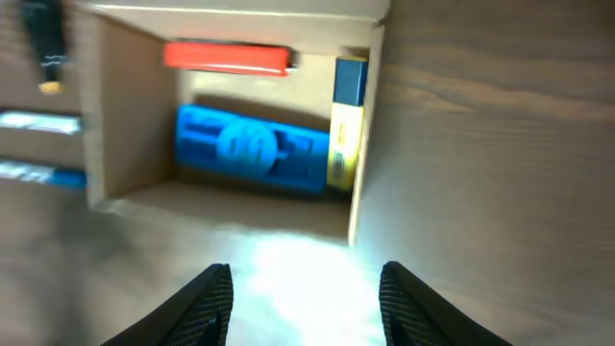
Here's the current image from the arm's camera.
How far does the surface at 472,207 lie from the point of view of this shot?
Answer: approximately 27.3cm
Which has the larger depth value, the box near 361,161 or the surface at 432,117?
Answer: the surface at 432,117
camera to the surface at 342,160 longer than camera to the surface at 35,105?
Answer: no
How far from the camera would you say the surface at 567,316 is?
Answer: approximately 27.4cm
